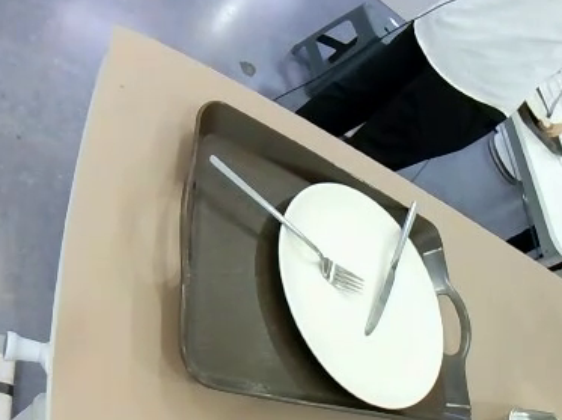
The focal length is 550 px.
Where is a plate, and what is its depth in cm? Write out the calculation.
Pixel: (389, 368)
Edges: (307, 188), (414, 402)
Size in pixels = √((414 - 307)² + (402 - 188)²) = 239 px
Actual size ≈ 25.1 cm
Distance = focal length · actual size / size in pixels = 550 · 25.1 / 239 = 57.8 cm
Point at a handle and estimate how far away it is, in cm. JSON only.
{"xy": [228, 172], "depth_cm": 48.4}
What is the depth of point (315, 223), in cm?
56.3
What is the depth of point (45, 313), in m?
1.11
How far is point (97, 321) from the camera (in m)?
0.36
